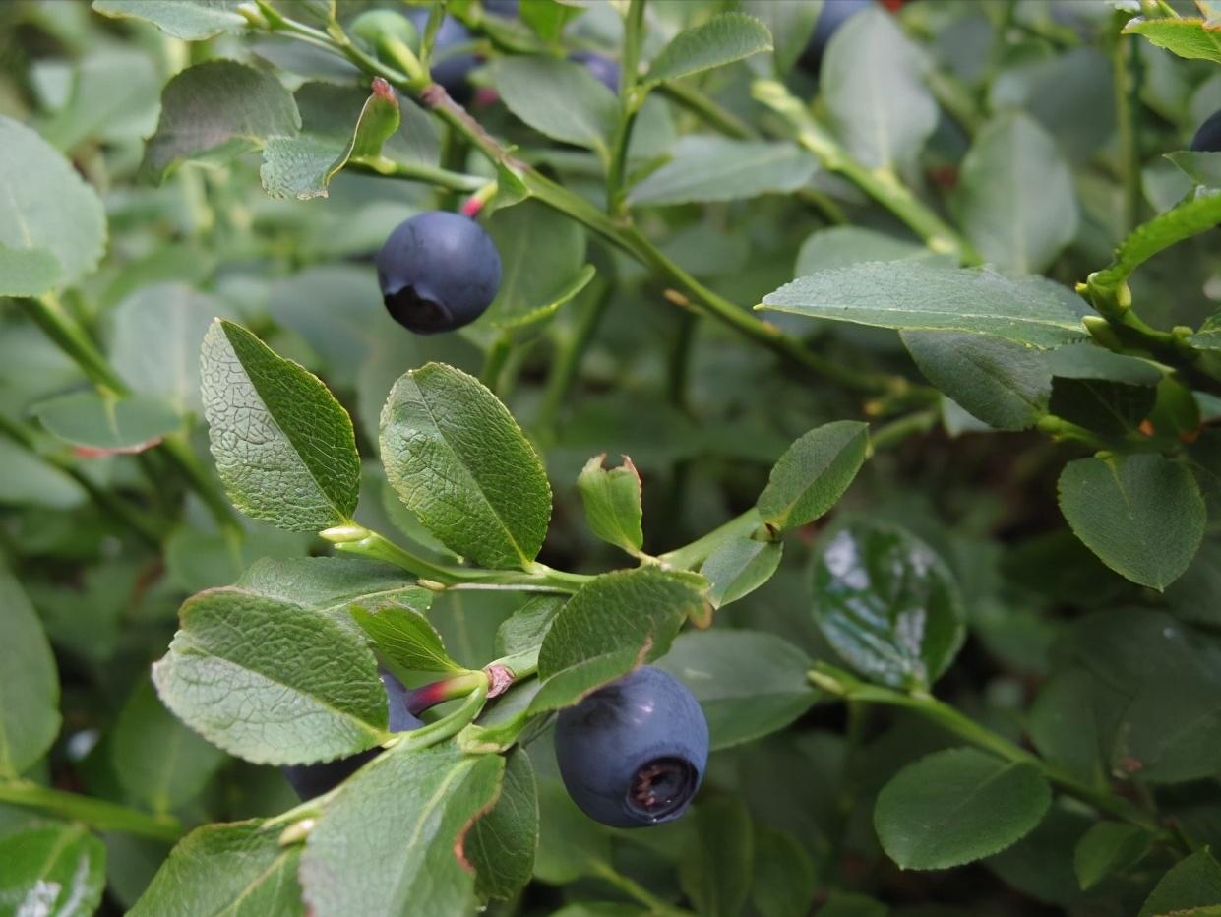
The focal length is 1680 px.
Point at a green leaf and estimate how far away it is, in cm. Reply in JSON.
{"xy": [937, 300], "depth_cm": 8.7}
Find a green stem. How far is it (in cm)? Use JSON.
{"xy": [978, 739], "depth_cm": 11.0}
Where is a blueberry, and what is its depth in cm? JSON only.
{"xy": [634, 750], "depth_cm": 8.5}
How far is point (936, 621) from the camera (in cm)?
11.9
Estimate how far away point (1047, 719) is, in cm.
11.8
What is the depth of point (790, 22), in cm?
12.2
